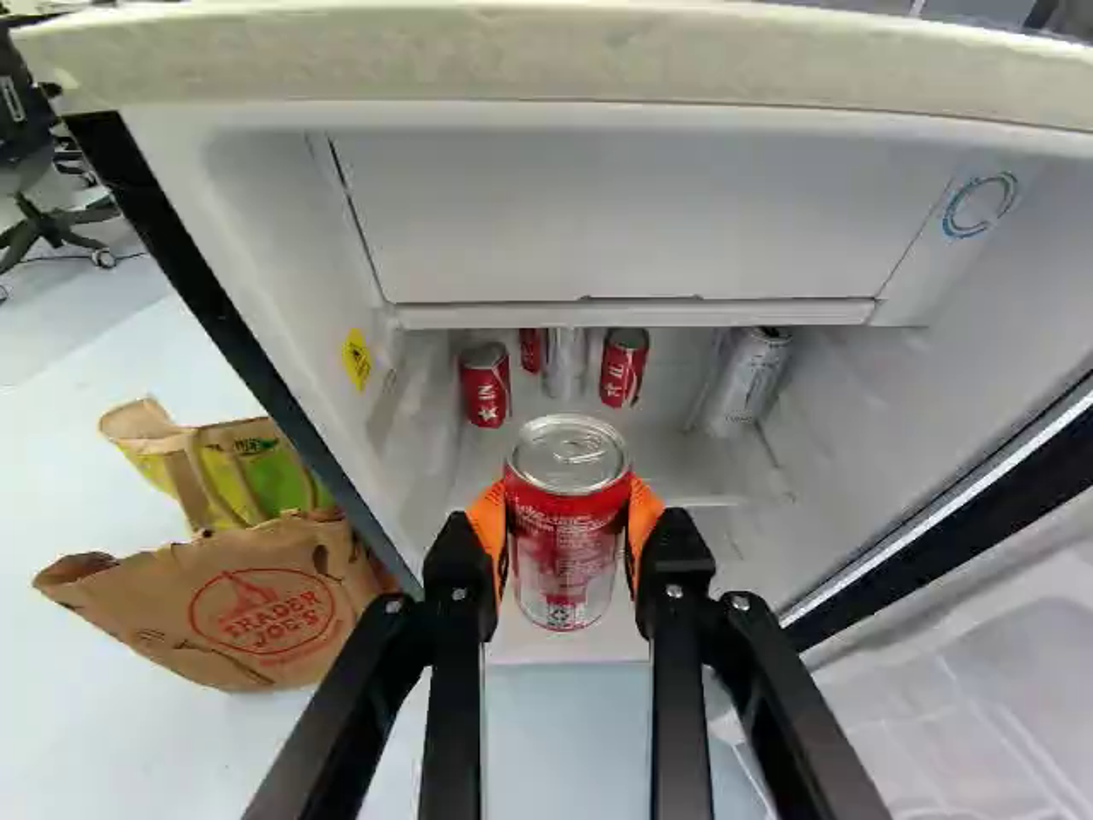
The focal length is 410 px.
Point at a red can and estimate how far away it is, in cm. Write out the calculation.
Position in the image: (484, 363)
Opposite edges: (485, 344), (485, 426)
Size in pixels = 426 - 344 = 82 px
Physical size ≈ 10.2 cm
Depth = focal length · physical size / size in pixels = 410 · 10.2 / 82 = 51.0 cm
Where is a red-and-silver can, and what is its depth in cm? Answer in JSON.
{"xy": [567, 468], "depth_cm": 17.1}
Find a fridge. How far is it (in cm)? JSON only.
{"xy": [366, 187], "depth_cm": 20.4}
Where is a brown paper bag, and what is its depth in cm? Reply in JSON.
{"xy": [241, 610], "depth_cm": 53.5}
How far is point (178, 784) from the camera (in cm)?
55.6
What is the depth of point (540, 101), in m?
0.123
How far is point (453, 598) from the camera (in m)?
0.123
